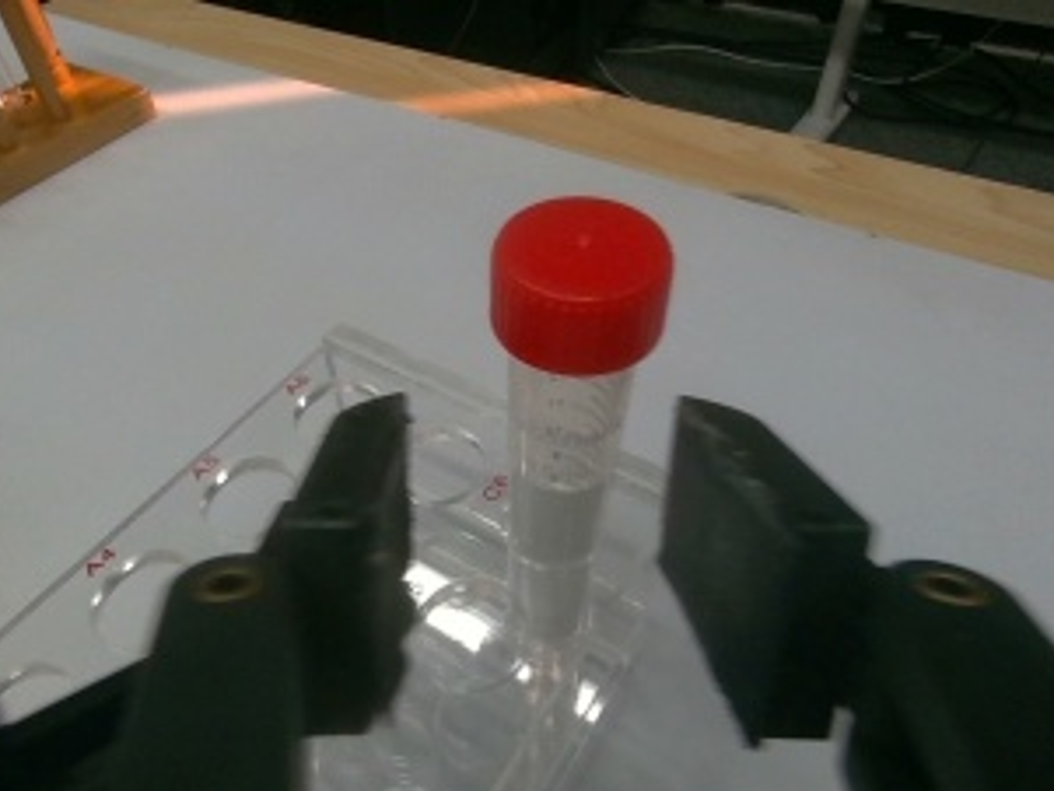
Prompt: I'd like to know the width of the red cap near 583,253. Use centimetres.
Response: 1.9cm.

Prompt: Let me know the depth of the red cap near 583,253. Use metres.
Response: 0.084m.

